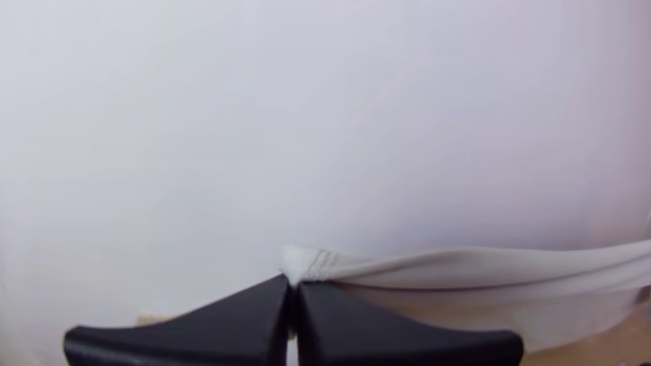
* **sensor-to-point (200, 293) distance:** 50.7 centimetres
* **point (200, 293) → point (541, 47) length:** 70.6 centimetres
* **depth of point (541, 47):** 41.9 centimetres
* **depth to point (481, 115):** 45.3 centimetres
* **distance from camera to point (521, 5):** 39.1 centimetres
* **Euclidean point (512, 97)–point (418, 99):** 17.1 centimetres
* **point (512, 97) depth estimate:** 44.8 centimetres
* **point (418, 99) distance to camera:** 43.2 centimetres
